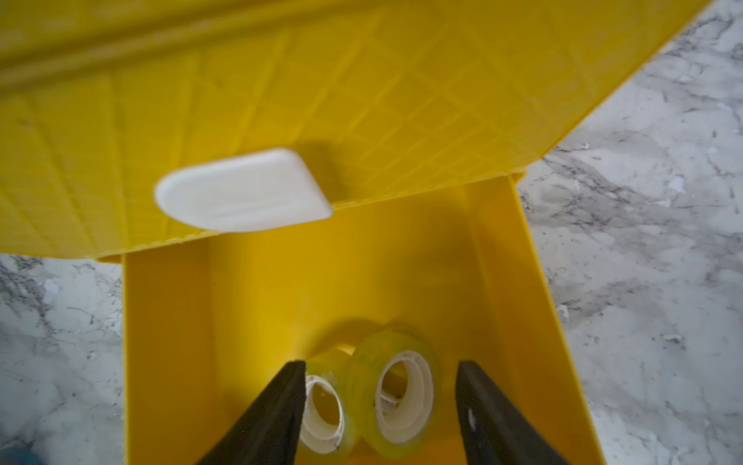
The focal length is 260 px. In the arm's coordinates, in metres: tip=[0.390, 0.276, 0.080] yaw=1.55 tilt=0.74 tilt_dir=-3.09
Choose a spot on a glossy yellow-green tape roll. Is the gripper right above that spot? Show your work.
Glossy yellow-green tape roll: at (393, 412)
Spot straight below the gripper: (378, 365)
Gap right in the image: about 0.006 m
Gap up in the image: about -0.023 m
Image right, in the arm's axes = (cos(yaw), sin(yaw)) = (cos(1.55), sin(1.55)) = (0.021, 1.000)
Image up, in the arm's axes = (-sin(yaw), cos(yaw)) = (-1.000, 0.021)
Move = gap right * image right + gap up * image up = 0.006 * (0.021, 1.000) + (-0.023) * (-1.000, 0.021) = (0.023, 0.006) m
Target = tip + move = (0.390, 0.276) + (0.023, 0.006) = (0.413, 0.282) m
Distance to move = sqrt(0.023^2 + 0.006^2) = 0.024 m
Lined up (within 0.02 m)? 0.024 >= 0.02, so no
